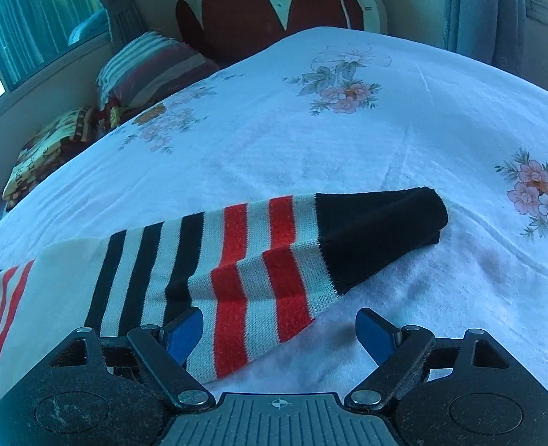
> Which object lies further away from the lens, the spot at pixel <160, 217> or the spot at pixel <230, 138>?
the spot at pixel <230, 138>
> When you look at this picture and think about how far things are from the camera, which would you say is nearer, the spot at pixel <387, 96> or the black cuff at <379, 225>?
the black cuff at <379, 225>
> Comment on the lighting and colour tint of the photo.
The scene is lit by soft daylight and has a cool, bluish tint.
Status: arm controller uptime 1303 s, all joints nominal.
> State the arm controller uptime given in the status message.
1303 s
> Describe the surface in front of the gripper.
It is a bed or similar soft surface covered with a pale sheet that has a floral print.
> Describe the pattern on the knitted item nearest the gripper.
It has black and red stripes on a whitish background, with a solid black end.
